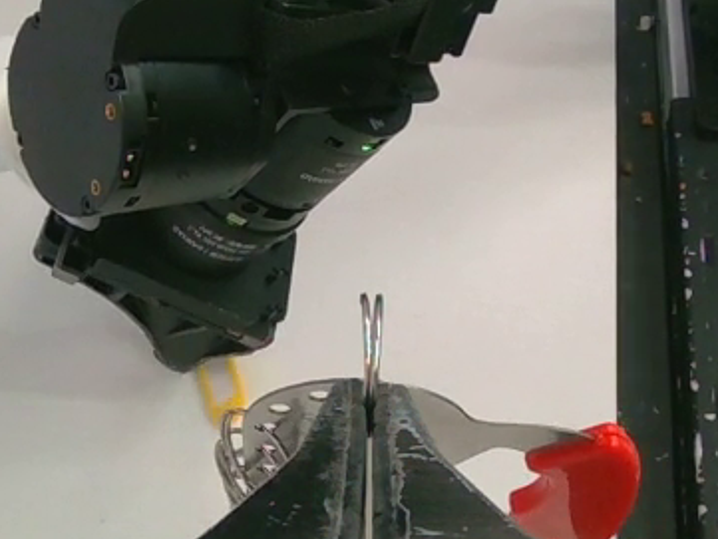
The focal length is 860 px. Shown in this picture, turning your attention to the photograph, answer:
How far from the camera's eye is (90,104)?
21.9cm

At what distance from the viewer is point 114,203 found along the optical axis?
0.756 ft

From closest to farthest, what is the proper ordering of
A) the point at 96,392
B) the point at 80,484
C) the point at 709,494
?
1. the point at 709,494
2. the point at 80,484
3. the point at 96,392

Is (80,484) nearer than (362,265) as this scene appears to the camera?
Yes

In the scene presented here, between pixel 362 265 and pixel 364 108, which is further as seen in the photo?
pixel 362 265

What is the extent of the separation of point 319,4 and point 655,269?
0.932ft

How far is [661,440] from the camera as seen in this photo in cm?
39.6

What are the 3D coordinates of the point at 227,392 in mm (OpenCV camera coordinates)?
(-66, 62, 428)

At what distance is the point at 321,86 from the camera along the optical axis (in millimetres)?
252

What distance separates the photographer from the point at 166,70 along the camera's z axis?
0.22 meters

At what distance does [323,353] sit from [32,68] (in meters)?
0.24

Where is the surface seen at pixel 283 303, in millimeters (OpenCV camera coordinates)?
(-32, 15, 364)

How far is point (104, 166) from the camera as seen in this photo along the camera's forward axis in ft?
0.73

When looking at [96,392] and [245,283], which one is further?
[96,392]

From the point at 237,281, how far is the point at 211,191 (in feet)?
0.31

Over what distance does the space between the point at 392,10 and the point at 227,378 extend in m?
0.24

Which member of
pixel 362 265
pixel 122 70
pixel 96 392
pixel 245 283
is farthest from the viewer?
pixel 362 265

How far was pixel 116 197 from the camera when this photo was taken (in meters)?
0.23

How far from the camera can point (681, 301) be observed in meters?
0.44

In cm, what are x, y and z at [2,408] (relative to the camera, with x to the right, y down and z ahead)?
(-18.0, 7.1, 43.4)

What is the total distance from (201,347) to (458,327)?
0.427 ft

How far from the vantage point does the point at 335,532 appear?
0.274 feet

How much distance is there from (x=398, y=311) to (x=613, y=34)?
0.846ft
